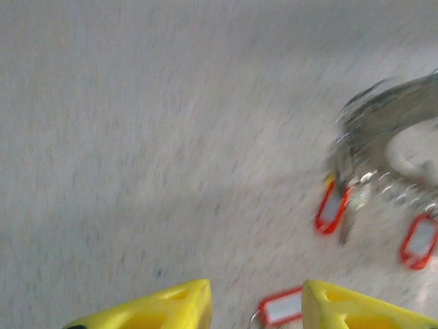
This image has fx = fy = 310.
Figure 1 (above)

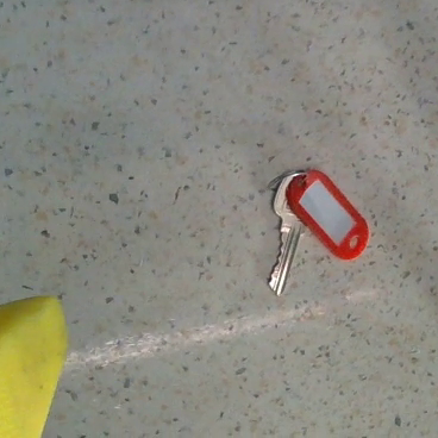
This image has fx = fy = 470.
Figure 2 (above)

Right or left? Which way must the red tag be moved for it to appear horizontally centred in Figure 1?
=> left
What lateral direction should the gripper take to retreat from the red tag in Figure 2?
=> left
